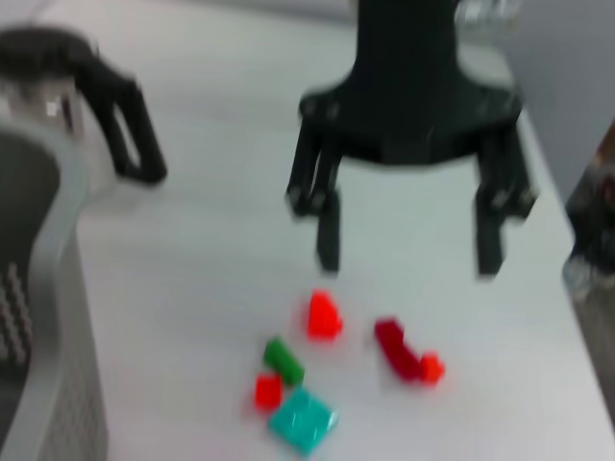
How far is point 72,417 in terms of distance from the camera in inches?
9.77

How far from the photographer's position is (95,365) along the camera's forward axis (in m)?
0.284

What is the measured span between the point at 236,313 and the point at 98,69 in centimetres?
19.3

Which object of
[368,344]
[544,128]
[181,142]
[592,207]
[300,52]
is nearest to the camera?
[368,344]

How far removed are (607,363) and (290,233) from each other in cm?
110.6

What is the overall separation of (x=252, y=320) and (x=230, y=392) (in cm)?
5.7

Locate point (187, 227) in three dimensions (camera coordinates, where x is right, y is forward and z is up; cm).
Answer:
(-9.0, 46.8, 0.4)

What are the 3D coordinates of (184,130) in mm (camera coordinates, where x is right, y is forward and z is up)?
(-111, 561, 97)

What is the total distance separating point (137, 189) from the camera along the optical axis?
492 mm

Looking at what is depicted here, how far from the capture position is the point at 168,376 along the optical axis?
0.370 meters

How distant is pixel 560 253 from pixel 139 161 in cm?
35.2

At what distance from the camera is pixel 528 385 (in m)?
0.397

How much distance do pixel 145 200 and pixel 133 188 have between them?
0.018 meters

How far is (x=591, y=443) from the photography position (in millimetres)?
372

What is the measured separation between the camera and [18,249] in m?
0.276

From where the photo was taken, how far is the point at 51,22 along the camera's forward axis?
683 mm

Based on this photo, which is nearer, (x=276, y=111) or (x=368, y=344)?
(x=368, y=344)

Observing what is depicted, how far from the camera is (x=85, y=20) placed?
2.282 feet

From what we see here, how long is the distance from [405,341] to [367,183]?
17.4cm

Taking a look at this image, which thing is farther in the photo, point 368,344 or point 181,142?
point 181,142

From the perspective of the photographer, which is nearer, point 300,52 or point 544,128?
point 300,52

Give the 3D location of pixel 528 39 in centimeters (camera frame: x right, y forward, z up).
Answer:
(29.8, 77.1, 25.1)

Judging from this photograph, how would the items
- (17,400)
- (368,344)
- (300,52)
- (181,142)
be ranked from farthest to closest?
(300,52) → (181,142) → (368,344) → (17,400)
